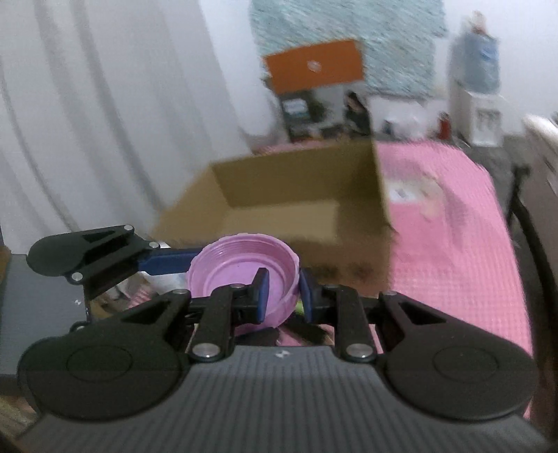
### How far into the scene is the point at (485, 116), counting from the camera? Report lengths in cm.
124.3 cm from the camera.

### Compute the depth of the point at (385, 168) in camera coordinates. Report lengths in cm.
The depth is 53.8 cm.

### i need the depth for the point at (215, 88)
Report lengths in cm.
The depth is 150.6 cm.

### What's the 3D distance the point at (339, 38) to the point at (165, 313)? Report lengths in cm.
approx 202.3 cm

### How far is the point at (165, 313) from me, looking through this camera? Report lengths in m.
Roughly 0.072 m.

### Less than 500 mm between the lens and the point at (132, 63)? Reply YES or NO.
NO

